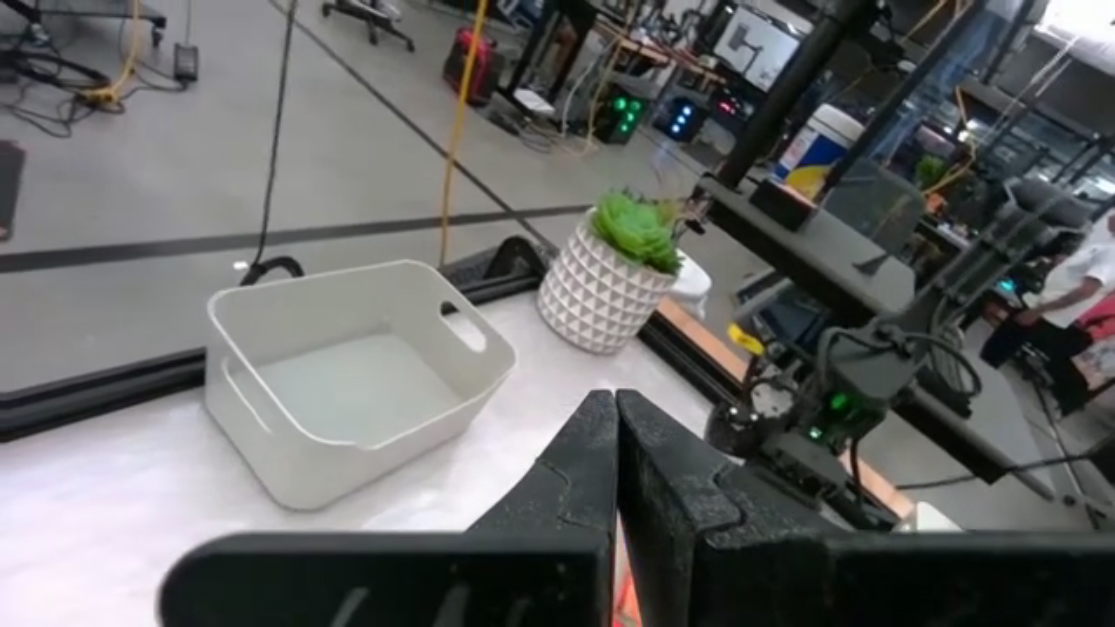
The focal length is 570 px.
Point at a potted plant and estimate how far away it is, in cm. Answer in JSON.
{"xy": [617, 263], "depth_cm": 60.8}
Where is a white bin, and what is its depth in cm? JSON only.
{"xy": [351, 382], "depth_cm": 45.9}
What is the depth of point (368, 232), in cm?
221.2
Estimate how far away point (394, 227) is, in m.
2.335
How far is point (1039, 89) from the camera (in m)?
4.256
